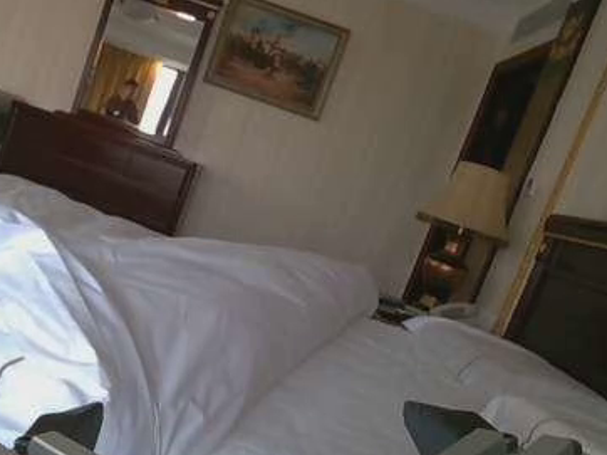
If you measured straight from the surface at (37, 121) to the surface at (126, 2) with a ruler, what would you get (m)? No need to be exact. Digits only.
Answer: 0.98
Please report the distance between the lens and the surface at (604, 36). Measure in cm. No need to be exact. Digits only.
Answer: 304
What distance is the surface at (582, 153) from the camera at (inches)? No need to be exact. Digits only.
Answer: 111
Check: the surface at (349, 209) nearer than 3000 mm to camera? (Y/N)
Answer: N.
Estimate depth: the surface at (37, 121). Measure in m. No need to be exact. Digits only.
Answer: 3.72
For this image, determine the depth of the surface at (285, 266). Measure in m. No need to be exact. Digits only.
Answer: 1.60
